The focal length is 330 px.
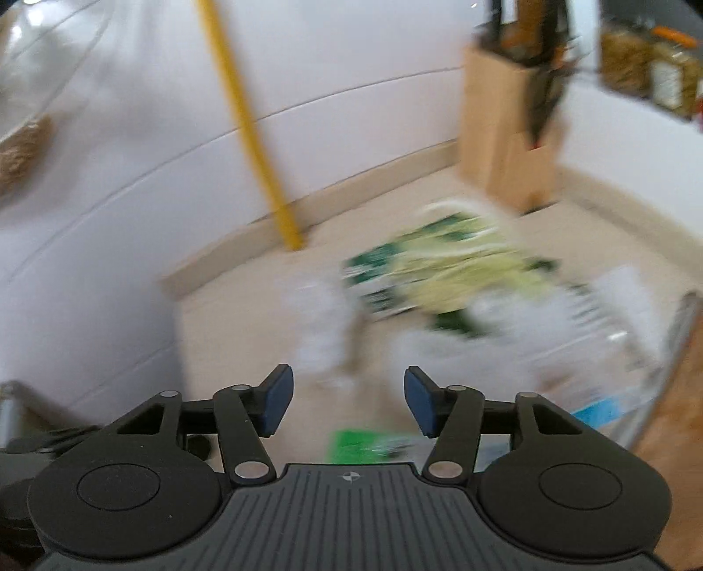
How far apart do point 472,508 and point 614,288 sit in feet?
0.875

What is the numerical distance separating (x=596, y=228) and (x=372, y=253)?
303 mm

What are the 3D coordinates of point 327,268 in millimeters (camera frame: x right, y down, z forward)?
(-27, -32, 382)

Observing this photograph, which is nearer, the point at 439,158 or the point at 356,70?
the point at 356,70

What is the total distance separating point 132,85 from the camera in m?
0.249

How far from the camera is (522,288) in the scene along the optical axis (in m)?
0.215

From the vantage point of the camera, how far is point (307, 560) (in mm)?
35

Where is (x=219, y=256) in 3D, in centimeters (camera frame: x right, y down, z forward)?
(-17.6, -5.2, 41.3)

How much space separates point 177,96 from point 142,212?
0.488ft

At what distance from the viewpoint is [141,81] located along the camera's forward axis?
0.829 feet

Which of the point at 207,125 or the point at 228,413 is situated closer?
the point at 228,413

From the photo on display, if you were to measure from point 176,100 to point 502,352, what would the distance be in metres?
0.413

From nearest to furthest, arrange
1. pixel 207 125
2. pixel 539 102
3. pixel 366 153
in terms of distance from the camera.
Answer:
pixel 539 102 → pixel 207 125 → pixel 366 153

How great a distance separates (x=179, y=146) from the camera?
0.322 m

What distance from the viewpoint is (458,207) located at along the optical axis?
0.241 m

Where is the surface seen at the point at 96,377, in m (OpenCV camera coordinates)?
(-0.423, 0.135, 0.411)

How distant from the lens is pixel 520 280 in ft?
0.706

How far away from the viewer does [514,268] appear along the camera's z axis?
219 mm

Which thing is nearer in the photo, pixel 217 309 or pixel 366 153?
pixel 217 309

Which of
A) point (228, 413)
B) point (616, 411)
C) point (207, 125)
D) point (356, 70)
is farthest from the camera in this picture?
point (356, 70)

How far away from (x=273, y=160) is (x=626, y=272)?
41.5 centimetres

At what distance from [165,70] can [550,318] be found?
17.69 inches

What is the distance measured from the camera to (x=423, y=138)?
47.6cm
